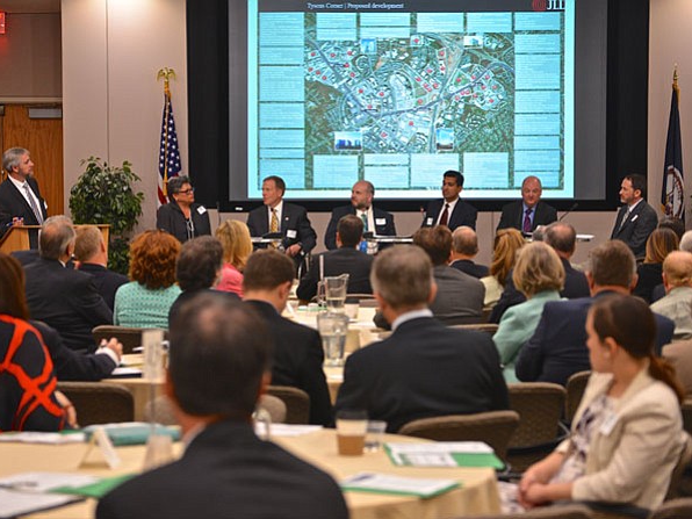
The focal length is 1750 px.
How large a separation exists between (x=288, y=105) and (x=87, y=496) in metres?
15.5

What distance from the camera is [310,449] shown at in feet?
16.7

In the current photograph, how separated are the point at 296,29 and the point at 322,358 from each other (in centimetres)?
1298

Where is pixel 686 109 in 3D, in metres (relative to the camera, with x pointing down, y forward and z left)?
(-1.72, 20.15, -3.92)

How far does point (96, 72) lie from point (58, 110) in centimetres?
155

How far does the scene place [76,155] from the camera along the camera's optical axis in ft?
65.7

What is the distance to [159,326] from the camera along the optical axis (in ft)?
31.2

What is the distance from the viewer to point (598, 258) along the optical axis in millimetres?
7661

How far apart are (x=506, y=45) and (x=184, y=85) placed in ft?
12.1

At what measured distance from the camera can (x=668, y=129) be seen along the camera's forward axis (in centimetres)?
1983

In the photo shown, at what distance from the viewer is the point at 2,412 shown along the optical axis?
19.6 ft

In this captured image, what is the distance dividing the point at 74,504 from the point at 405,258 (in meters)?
2.01

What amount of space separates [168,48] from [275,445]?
1743 centimetres

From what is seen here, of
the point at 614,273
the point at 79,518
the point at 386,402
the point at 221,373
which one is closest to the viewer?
the point at 221,373

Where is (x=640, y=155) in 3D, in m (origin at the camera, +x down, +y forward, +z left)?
(-1.20, 20.09, -3.37)

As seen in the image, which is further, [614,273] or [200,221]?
[200,221]

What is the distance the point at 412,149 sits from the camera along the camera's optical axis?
64.4 feet

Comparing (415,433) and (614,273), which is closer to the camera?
(415,433)

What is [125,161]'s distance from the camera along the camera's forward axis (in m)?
19.9

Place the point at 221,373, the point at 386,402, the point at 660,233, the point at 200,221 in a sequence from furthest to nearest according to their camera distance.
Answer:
the point at 200,221 > the point at 660,233 > the point at 386,402 > the point at 221,373

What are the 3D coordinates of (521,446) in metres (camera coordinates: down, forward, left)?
(0.75, 7.01, -0.70)

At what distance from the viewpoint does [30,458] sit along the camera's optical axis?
4966 mm

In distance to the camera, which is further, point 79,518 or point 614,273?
point 614,273
